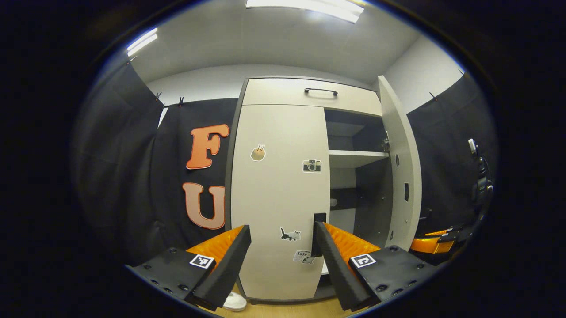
Query: Tell which is farther away: the spot at pixel (293, 181) or the spot at pixel (311, 107). Reply in plain English.
Result: the spot at pixel (311, 107)
Query: From where this photo was taken, how far away is the spot at pixel (258, 72)? Reply in plain English.
Result: Approximately 1.582 m.
Query: Is the spot at pixel (306, 92) less than 0.6 m away from where the picture was taken? Write 1 for yes and 0 for no.
Result: 1
Query: What depth would a depth sensor at the camera report for the spot at pixel (311, 252)? Reply in plain English.
Result: 0.272 m or so.
Query: What is the distance between the camera and the spot at pixel (261, 189)? Reply in plain English.
Result: Around 0.335 m.
Query: So how far away from us is the spot at pixel (332, 116) in this picture? Reply in plain English.
Result: Estimated at 0.459 m.
